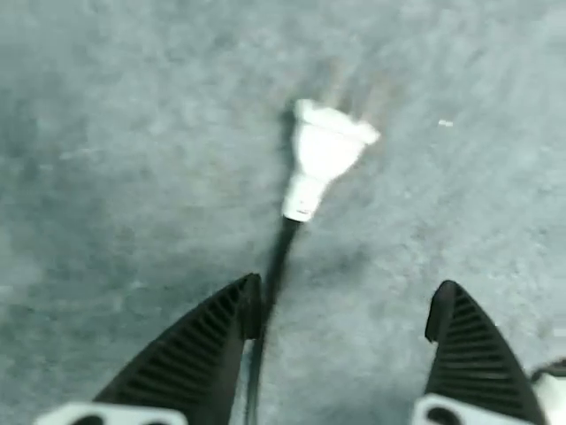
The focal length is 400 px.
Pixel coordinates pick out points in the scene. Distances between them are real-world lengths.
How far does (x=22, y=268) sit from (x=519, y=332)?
190 millimetres

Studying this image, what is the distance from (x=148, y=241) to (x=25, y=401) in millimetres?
107

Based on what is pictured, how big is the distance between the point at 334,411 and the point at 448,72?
14.2 cm

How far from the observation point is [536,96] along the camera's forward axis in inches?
4.84

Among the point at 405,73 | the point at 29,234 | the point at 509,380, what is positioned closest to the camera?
the point at 509,380

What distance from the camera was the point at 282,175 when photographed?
0.134 meters

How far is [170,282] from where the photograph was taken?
14.9 cm

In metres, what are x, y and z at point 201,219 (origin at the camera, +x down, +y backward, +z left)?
(0.002, -0.139, 0.033)

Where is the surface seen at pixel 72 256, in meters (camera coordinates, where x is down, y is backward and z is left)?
(0.016, -0.146, 0.081)

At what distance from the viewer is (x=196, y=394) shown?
0.273 feet

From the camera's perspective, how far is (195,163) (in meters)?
0.133

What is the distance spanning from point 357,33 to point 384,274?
82 mm

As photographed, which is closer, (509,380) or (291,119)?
(509,380)

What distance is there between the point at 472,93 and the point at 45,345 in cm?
18.5

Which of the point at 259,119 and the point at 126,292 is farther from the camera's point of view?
the point at 126,292

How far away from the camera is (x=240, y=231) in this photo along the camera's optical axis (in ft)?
0.464

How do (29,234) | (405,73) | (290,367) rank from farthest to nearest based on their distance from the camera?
(290,367) > (29,234) > (405,73)

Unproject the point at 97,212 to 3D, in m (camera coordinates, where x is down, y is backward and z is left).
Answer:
(0.000, -0.139, 0.068)

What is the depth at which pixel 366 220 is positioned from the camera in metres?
0.140

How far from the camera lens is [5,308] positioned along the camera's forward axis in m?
0.157

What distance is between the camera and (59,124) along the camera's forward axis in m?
0.129

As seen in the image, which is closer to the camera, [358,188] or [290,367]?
[358,188]
